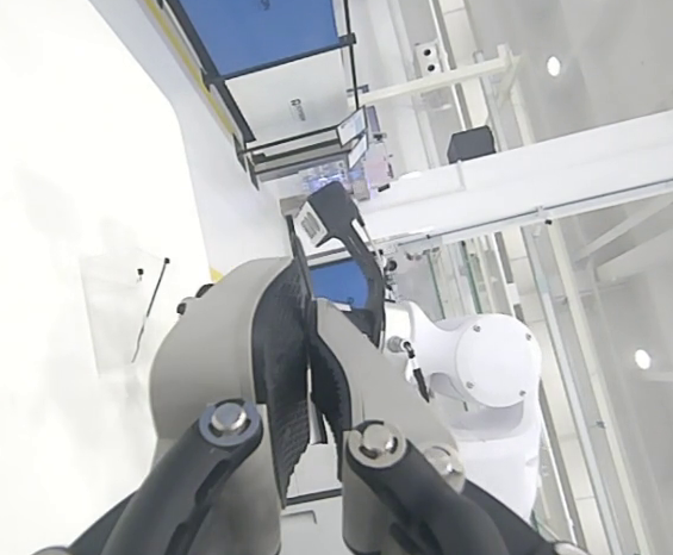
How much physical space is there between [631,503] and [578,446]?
66.8 centimetres

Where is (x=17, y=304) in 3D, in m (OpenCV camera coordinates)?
(-0.197, 0.017, 0.318)

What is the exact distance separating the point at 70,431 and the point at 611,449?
5.72 m

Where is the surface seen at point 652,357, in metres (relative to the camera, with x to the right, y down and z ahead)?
(2.756, 0.714, 4.820)

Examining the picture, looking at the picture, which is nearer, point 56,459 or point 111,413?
point 56,459

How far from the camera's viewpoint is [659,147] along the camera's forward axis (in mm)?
3915

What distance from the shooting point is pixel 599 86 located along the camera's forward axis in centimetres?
471.1

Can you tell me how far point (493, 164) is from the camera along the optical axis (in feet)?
13.60

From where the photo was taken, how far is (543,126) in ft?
17.77

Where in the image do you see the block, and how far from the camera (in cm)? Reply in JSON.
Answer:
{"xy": [111, 316], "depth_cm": 43.2}

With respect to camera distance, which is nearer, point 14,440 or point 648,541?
point 14,440

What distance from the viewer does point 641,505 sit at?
510.2 centimetres

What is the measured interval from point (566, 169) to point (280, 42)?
7.532ft

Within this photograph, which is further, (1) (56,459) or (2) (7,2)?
(2) (7,2)

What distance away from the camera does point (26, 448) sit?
0.29 metres

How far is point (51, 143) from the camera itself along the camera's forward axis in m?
0.40

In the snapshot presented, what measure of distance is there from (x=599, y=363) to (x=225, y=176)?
4157 mm

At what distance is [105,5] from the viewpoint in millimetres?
2061
